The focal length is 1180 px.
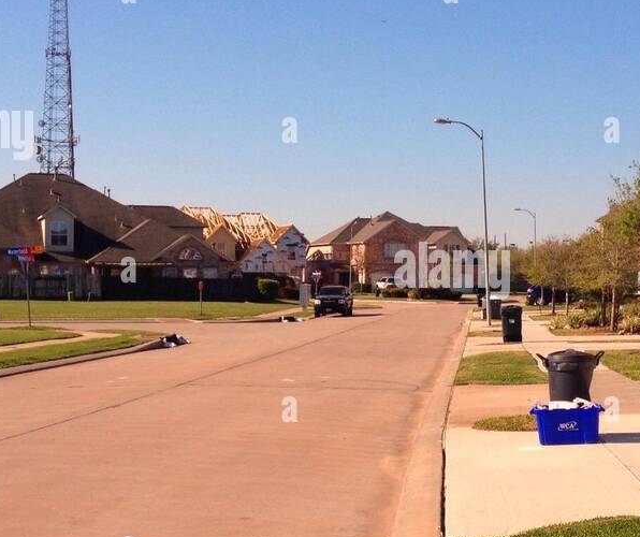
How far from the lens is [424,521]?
392 inches

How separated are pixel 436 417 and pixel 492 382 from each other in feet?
15.9

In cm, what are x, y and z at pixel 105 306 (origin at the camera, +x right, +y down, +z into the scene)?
(-1176, 216, 6714)

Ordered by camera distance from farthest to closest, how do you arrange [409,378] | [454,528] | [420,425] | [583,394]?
[409,378]
[420,425]
[583,394]
[454,528]

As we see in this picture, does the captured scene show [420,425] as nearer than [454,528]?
No

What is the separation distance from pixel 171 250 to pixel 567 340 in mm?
49243

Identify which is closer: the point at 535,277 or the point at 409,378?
the point at 409,378

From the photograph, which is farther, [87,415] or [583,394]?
[87,415]

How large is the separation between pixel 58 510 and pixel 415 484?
11.4ft

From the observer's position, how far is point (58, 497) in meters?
11.3

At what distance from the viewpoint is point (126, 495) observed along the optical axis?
11402 mm

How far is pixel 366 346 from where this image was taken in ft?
118

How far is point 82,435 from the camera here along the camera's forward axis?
15623 millimetres

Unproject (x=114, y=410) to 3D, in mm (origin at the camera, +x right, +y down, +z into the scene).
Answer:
(-3129, 2192, 18511)

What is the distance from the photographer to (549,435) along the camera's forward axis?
1355cm

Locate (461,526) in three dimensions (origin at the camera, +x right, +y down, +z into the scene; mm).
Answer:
(1132, 2082, 9389)

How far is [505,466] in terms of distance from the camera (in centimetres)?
1216

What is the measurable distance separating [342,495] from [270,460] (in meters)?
2.12

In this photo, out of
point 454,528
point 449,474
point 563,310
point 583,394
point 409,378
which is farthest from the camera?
point 563,310

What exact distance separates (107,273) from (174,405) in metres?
62.8

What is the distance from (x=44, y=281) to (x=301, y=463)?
6725 centimetres

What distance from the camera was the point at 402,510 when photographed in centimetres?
1064

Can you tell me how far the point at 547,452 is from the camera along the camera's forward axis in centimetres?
1296
